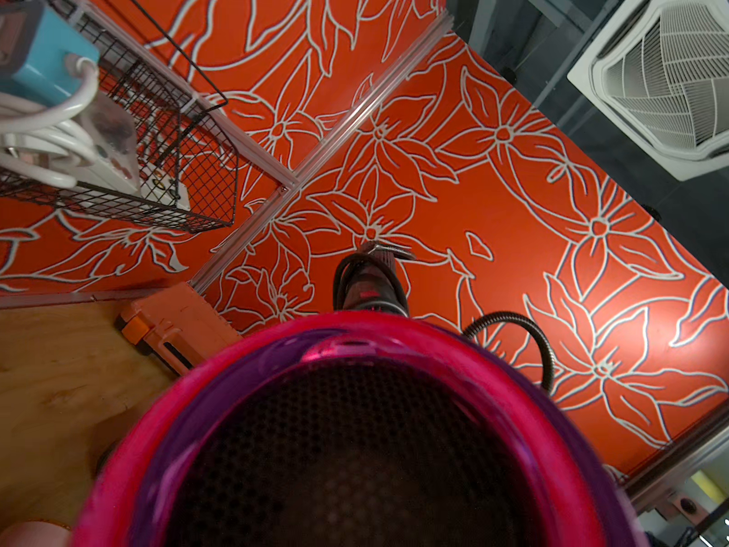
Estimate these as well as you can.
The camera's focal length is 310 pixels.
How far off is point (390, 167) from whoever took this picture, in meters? 0.788m.
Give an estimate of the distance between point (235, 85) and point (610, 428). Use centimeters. 99.5cm.
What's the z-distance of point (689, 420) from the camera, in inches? 27.4in.
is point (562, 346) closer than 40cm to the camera No.
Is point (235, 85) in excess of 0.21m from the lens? Yes.
